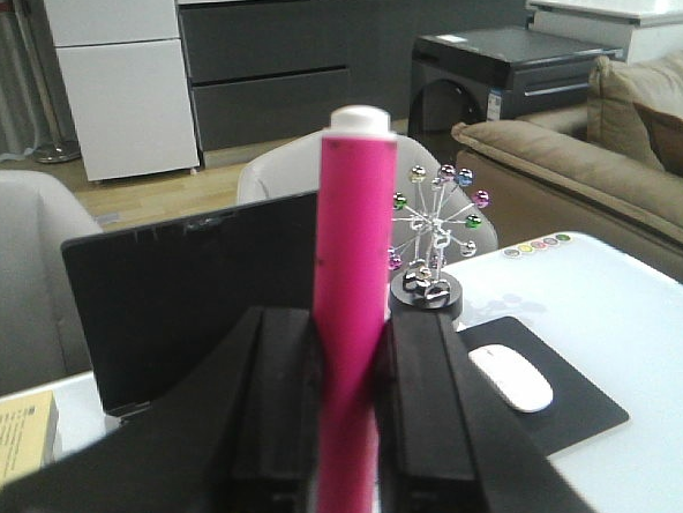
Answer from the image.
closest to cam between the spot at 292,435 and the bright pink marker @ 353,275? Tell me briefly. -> The spot at 292,435 is the nearer one.
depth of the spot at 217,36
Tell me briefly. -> It's 3.032 m away.
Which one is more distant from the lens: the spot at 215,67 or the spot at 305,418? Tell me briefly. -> The spot at 215,67, I'd say.
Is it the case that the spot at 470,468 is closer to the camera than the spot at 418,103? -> Yes
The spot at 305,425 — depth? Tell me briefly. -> It's about 0.084 m away.
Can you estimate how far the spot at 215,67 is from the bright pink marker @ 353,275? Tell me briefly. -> approx 3.253 m
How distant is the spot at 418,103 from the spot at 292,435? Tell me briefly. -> Approximately 2.335 m.
